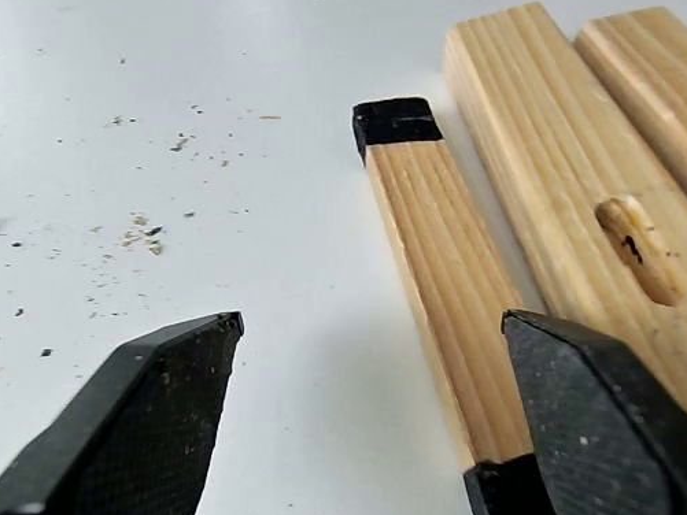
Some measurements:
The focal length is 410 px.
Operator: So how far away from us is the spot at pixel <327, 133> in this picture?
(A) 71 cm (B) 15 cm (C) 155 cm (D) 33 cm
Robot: (B) 15 cm
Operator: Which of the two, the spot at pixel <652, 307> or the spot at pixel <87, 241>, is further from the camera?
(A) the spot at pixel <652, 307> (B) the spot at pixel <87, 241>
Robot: (B) the spot at pixel <87, 241>
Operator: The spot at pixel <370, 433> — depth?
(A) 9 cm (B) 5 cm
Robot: (A) 9 cm
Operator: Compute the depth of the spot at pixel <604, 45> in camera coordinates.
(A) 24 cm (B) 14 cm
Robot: (B) 14 cm
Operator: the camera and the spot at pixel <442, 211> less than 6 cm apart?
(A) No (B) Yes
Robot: (A) No
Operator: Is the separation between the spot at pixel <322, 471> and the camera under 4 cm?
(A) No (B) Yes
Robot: (A) No
